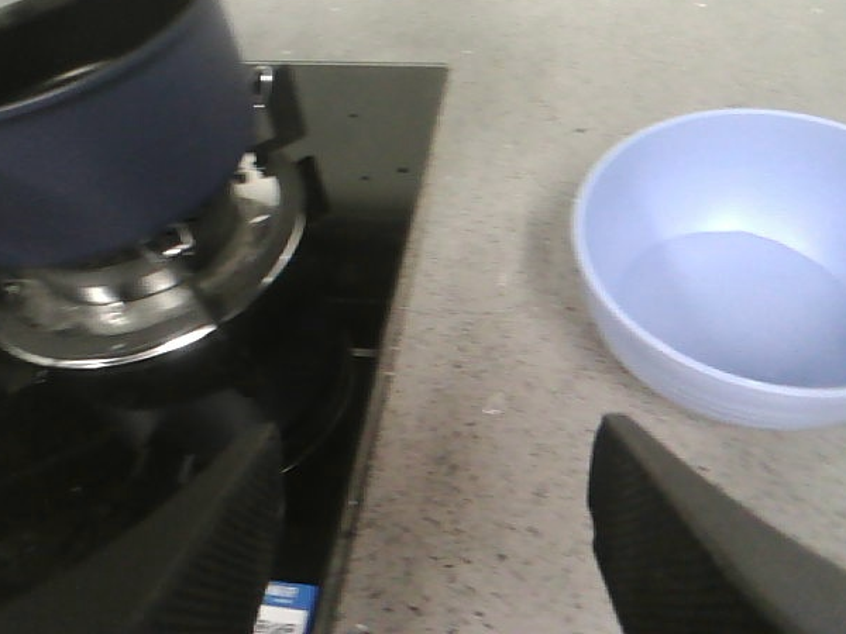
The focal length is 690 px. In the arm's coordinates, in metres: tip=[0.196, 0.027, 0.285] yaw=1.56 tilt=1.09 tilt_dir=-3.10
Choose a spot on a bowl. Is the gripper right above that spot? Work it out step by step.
Bowl: pixel (729, 228)
Where the gripper would land: below the image
Gap right in the image ≈ 0.131 m
Gap up in the image ≈ 0.192 m
Image right, in the arm's axes = (cos(yaw), sin(yaw)) = (cos(1.56), sin(1.56)) = (0.011, 1.000)
Image up, in the arm's axes = (-sin(yaw), cos(yaw)) = (-1.000, 0.011)
Move = gap right × image right + gap up × image up = 0.131 × (0.011, 1.000) + 0.192 × (-1.000, 0.011) = (-0.191, 0.133) m
Goal = tip + move = (0.196, 0.027) + (-0.191, 0.133) = (0.005, 0.160) m
Distance to move = √((-0.191)² + 0.133²) = 0.233 m
Lined up (within 0.02 m)? 0.233 ≥ 0.02, so no
